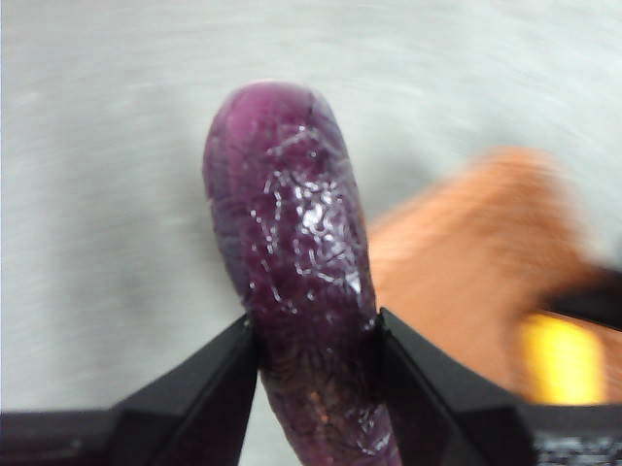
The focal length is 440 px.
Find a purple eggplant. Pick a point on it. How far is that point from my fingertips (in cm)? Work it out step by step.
Where the fingertips would meet: at (318, 322), depth ~ 13.3 cm
Purple eggplant: at (282, 188), depth ~ 10.3 cm
Forward = object depth - fingertip depth = 10.3 - 13.3 = -3.0 cm
Right of the fingertips ~ -0.8 cm
Down from the fingertips ~ -3.7 cm
Straight-line distance = sqrt(forward**2 + right**2 + down**2) = sqrt((-3.0)**2 + (-0.8)**2 + (-3.7)**2) = 4.8 cm
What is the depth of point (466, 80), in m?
0.588
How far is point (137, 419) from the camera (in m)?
0.060
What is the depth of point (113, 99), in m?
0.440
